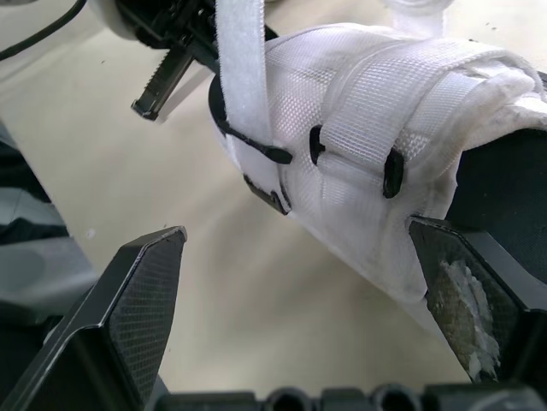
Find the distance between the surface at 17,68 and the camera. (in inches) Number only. 12.0
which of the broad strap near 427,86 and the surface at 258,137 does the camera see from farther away surface at 258,137
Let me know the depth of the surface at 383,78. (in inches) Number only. 3.8
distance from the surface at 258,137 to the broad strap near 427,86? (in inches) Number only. 2.2
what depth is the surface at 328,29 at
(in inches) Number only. 4.9
